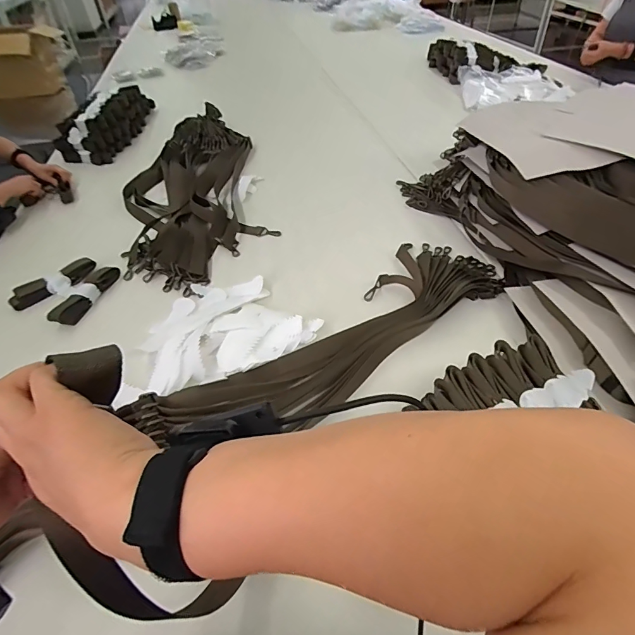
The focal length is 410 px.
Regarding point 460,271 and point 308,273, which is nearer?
point 460,271

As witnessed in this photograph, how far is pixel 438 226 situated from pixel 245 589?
94.2cm

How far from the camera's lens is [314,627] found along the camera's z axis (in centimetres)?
50.8

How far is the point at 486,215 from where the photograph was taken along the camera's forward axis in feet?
3.265

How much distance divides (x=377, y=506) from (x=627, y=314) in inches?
29.32

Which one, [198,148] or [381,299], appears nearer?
[381,299]

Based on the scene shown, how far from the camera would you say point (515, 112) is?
3.313 feet

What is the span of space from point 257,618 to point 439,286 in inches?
26.48

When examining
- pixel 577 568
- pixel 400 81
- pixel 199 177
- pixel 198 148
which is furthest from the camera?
pixel 400 81

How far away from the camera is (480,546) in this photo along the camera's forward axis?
5.54 inches

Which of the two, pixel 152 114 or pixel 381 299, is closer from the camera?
pixel 381 299

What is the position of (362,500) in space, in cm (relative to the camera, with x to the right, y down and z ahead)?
(1.8, 7.2, 16.3)

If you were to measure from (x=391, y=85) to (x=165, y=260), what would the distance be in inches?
66.98

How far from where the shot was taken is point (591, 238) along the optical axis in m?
0.792

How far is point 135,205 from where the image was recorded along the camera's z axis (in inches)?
50.32

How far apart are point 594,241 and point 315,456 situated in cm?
84.6

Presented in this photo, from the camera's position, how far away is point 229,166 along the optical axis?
54.75 inches

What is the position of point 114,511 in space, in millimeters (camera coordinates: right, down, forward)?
(-105, 100, 218)

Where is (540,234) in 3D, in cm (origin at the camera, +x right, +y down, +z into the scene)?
(48.8, -18.3, 87.3)

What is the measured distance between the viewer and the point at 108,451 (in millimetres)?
224

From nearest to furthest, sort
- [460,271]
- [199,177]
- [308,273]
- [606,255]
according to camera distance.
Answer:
[606,255], [460,271], [308,273], [199,177]

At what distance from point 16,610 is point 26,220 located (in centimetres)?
106.4

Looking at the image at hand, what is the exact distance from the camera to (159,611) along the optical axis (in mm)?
421
